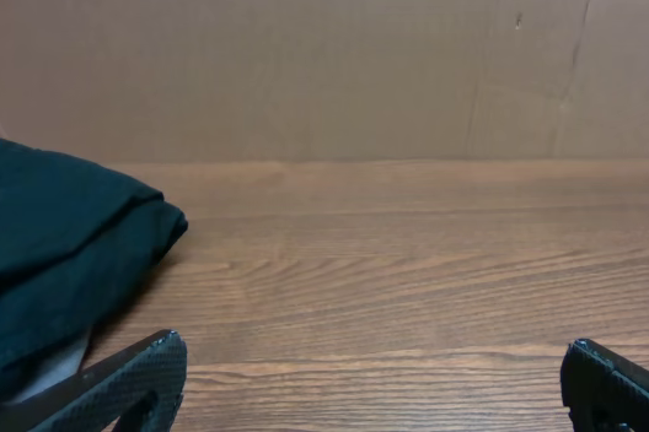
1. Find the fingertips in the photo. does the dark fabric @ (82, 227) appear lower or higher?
Higher.
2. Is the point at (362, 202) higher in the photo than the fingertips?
Yes.
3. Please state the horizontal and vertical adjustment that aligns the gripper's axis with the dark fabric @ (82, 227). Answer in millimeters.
Left by 216 mm; down by 66 mm.
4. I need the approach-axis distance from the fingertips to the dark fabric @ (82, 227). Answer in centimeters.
18.5 cm.
